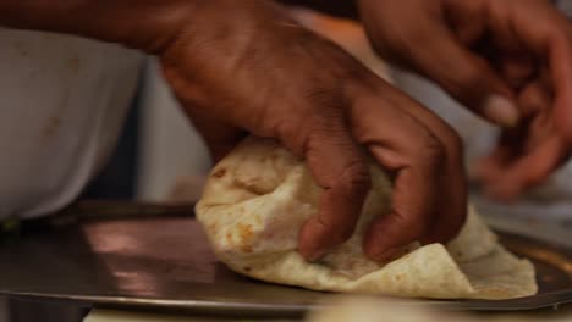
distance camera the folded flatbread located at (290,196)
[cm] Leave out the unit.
71.9
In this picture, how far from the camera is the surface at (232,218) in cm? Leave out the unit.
72.4
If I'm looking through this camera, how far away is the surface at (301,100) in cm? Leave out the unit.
70.0
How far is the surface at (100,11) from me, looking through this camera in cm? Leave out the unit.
70.6
